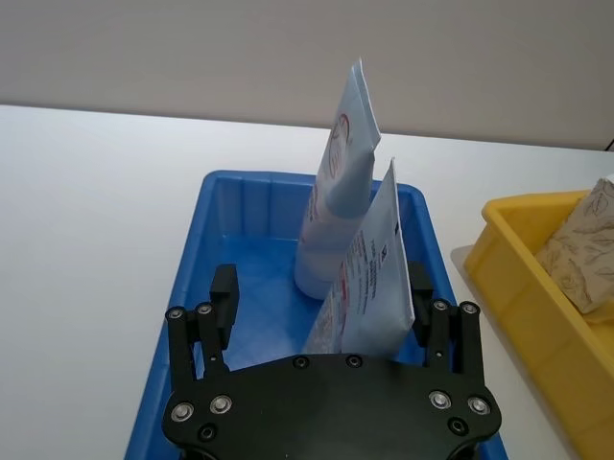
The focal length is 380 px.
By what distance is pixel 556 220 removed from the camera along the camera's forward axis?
360 mm

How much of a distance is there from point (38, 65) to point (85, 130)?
0.294 ft

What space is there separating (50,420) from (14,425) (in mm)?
20

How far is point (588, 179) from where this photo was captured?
21.17 inches

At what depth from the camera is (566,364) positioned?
266 millimetres

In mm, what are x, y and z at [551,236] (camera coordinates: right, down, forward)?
(239, 5, 364)

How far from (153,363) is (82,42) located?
1.291 ft

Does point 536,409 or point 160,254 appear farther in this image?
point 160,254

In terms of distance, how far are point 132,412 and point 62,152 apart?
309mm

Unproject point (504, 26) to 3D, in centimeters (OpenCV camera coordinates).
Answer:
(22.3, -23.1, 42.0)

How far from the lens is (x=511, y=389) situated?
0.969 feet

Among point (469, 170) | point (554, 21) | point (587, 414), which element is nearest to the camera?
point (587, 414)

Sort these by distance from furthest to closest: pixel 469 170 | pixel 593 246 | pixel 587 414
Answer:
1. pixel 469 170
2. pixel 593 246
3. pixel 587 414

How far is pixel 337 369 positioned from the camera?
126mm

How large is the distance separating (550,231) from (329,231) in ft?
0.814

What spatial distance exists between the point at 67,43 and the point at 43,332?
329 mm

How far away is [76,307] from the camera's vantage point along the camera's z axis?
307 mm

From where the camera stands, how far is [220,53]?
0.445m

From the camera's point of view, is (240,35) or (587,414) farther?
(240,35)

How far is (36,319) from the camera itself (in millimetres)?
294

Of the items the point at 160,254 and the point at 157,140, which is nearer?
the point at 160,254

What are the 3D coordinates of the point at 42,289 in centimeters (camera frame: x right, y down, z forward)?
(-21.9, 4.9, 31.1)

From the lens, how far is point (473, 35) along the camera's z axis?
0.430m
